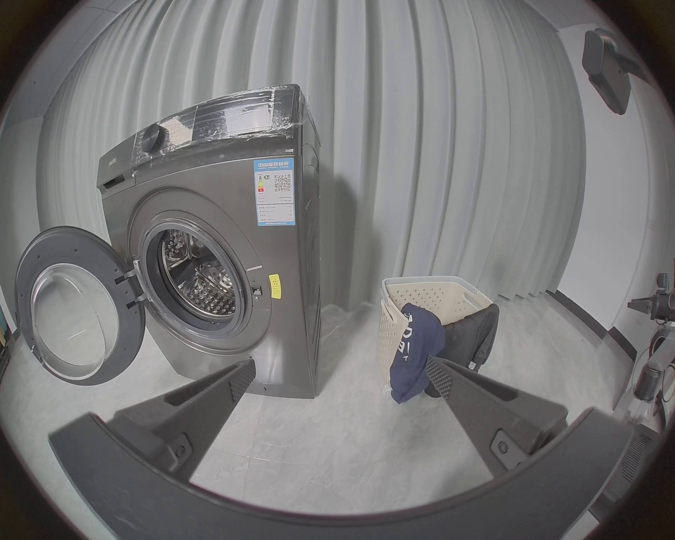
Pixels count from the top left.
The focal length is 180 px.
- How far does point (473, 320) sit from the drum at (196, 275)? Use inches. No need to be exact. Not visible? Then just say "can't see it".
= 42
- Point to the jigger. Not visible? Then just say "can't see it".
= can't see it
